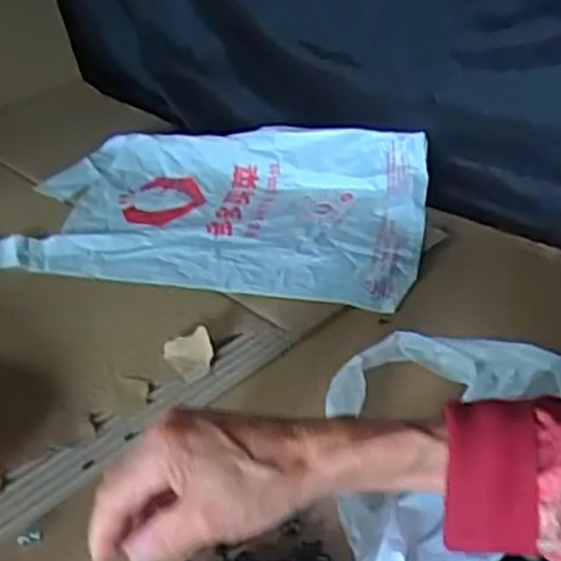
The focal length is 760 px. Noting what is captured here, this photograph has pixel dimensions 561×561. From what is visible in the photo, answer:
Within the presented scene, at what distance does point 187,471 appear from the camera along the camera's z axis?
33.8cm

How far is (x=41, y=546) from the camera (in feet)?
1.443

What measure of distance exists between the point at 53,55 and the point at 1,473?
2.171ft

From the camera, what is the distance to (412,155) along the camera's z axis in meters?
0.736

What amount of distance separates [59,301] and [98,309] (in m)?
0.043

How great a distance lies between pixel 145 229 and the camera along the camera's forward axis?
0.720 meters

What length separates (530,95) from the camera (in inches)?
25.08

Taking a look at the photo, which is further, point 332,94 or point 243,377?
point 332,94

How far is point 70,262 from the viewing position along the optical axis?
2.225ft

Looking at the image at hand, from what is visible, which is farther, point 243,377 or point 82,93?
point 82,93

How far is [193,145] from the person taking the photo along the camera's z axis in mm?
810

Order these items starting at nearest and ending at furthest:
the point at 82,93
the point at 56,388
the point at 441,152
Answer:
the point at 56,388
the point at 441,152
the point at 82,93

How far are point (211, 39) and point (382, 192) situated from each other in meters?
0.292

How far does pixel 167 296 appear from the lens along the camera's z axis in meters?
0.638

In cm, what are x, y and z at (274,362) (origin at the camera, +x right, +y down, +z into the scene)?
(-0.4, 6.2, 56.7)

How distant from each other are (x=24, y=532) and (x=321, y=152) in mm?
464

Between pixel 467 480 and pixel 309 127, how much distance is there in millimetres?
487

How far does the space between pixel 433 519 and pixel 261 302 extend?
0.269m

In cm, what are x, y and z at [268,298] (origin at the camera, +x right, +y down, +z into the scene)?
(-1.0, 1.5, 63.0)

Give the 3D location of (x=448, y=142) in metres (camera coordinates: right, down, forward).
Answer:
(0.154, -0.127, 0.716)

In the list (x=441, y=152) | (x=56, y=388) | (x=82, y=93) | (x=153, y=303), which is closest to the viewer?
(x=56, y=388)

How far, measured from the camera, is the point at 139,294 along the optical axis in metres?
0.643
